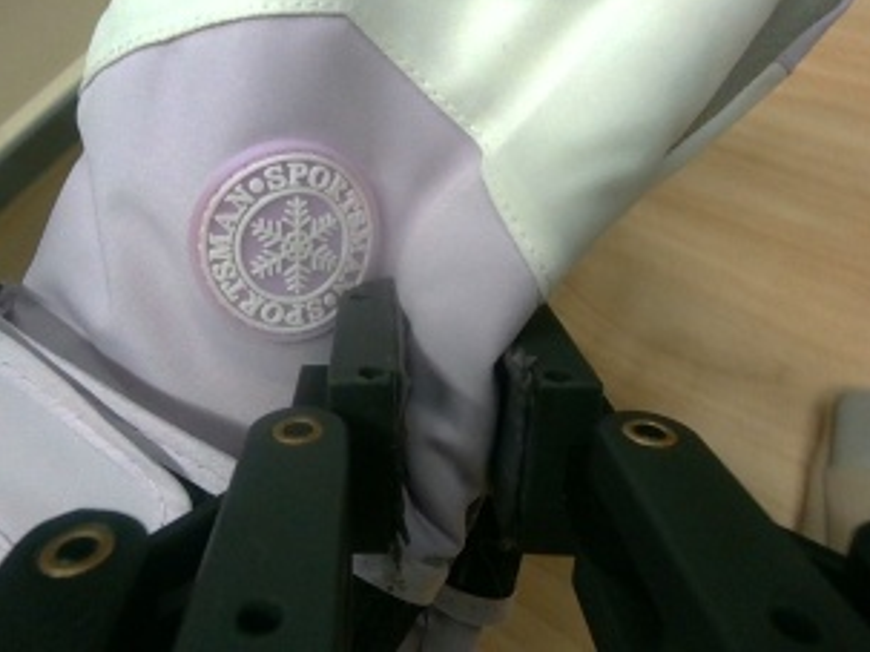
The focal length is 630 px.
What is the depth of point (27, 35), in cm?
35.8
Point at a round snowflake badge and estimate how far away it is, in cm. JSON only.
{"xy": [288, 242], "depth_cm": 9.1}
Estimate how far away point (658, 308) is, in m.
0.217
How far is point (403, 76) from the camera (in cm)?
8.5
